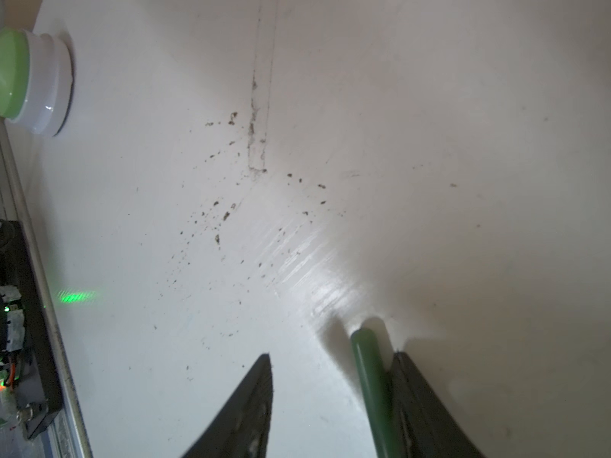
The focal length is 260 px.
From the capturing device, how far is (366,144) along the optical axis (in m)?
0.100

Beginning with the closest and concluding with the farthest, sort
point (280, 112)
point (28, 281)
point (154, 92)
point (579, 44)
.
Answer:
point (579, 44) → point (280, 112) → point (154, 92) → point (28, 281)

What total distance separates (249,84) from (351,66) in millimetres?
58

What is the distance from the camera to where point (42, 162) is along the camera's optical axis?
0.956 ft

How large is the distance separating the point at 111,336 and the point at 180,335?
0.281 feet

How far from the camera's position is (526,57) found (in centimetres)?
7.2

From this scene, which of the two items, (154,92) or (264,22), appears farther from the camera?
(154,92)

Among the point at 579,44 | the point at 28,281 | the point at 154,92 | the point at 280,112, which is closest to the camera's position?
the point at 579,44

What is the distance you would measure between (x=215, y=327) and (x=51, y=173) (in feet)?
0.846

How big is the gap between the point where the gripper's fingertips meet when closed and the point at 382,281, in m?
0.036

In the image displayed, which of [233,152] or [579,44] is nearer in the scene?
[579,44]

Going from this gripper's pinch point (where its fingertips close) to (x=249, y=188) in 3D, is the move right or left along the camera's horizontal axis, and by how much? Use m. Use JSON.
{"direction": "left", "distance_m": 0.037}

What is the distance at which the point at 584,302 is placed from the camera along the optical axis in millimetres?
65

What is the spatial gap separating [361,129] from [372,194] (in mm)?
25

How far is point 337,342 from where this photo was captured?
10.9cm

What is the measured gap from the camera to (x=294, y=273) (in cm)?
12.1

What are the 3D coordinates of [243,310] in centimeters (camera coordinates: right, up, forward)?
(-3.1, -3.9, 13.8)

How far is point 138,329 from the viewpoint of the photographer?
193 millimetres

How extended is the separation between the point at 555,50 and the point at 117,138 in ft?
0.847

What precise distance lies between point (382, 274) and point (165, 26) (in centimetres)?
20.1

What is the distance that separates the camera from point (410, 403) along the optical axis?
0.067 meters

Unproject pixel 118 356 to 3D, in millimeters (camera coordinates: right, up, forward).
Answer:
(-136, -88, 208)

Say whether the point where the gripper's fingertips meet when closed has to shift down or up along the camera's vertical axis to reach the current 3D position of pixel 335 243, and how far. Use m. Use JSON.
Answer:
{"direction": "up", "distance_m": 0.043}

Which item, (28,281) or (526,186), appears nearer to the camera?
(526,186)

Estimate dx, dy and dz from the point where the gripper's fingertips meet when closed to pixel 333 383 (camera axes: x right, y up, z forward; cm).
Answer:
(0.3, -1.4, 1.6)

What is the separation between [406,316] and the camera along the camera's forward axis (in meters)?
0.094

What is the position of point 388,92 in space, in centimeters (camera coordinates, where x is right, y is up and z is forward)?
(3.3, 5.0, 9.5)
